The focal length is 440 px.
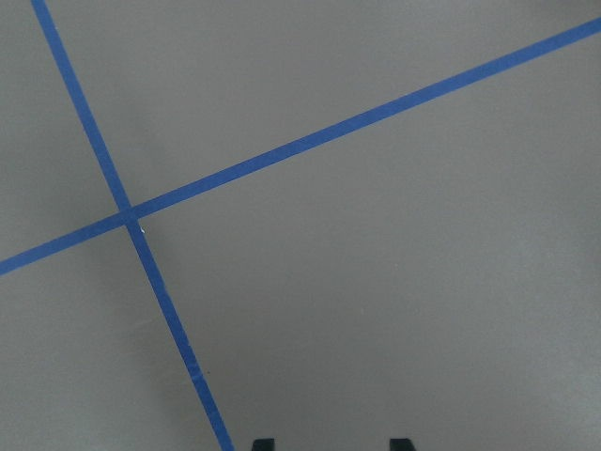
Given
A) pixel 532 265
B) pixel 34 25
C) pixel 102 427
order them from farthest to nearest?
pixel 532 265 → pixel 102 427 → pixel 34 25

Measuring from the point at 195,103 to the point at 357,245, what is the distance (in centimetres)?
17.0

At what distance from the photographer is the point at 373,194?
357 mm

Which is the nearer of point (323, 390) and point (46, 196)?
point (46, 196)

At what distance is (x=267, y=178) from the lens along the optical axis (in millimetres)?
347

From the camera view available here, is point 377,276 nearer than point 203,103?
No

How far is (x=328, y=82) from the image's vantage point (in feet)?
1.131

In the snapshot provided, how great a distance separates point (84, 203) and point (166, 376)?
152 mm

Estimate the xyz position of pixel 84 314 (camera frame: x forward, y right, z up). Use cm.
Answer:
(34.3, -17.0, -6.8)

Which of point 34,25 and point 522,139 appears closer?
point 34,25

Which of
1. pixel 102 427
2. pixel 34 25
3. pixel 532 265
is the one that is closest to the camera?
pixel 34 25

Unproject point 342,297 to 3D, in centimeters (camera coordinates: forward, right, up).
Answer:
(36.3, 3.5, -5.8)

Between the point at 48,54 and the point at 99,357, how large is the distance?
0.235 m

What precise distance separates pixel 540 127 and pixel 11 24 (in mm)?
422

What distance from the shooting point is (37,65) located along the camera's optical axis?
1.057 feet

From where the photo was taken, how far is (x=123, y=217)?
339 millimetres

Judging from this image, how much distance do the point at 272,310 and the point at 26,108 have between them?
0.796ft

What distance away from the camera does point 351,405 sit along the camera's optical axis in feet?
1.226

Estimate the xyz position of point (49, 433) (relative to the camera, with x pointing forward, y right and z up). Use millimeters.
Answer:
(349, -202, -166)

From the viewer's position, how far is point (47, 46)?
322 mm

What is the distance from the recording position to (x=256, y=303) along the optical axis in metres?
0.356

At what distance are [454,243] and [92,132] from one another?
0.302m

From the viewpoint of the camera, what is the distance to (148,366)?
1.155 feet
